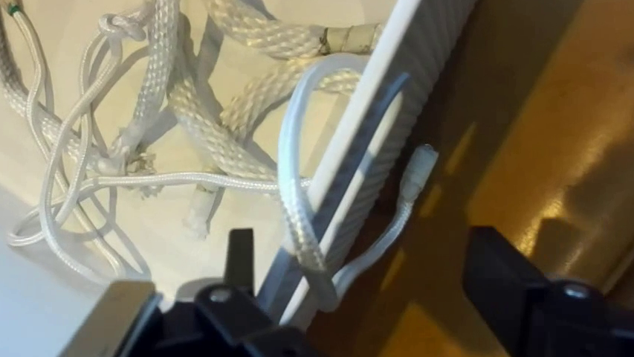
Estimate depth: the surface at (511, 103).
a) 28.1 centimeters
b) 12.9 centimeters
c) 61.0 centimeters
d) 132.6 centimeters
a
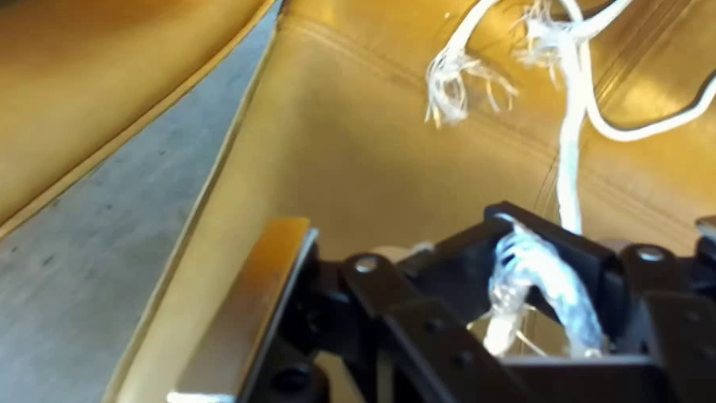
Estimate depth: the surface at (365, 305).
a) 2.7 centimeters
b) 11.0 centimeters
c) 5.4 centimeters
b
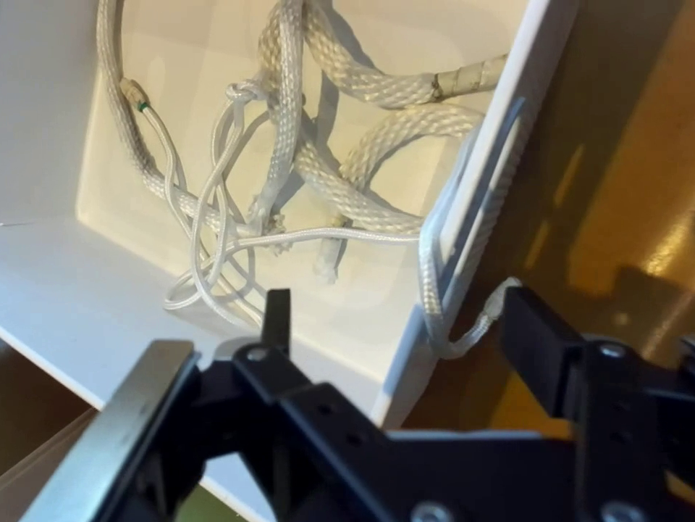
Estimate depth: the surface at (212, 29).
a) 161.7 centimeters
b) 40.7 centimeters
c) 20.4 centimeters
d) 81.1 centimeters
b
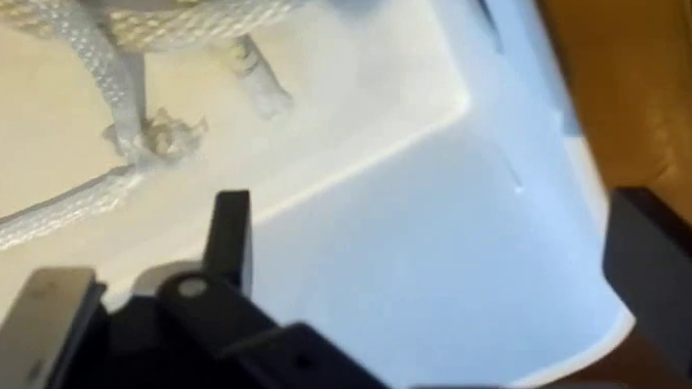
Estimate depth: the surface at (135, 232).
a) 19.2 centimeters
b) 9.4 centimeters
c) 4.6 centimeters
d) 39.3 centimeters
d
